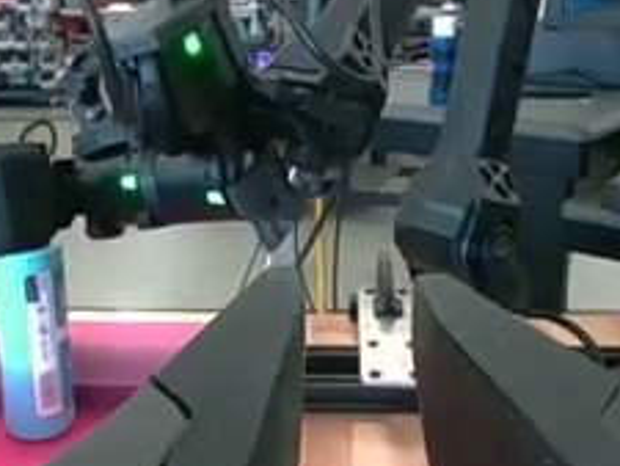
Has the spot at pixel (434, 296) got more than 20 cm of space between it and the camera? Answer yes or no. no
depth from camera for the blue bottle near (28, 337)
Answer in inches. ~23.5 in
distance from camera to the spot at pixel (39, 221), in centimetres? ~50.2 cm
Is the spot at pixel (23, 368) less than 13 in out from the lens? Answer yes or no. no
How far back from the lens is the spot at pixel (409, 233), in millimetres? ~644 mm
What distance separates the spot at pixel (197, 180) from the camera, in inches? ~19.4 in
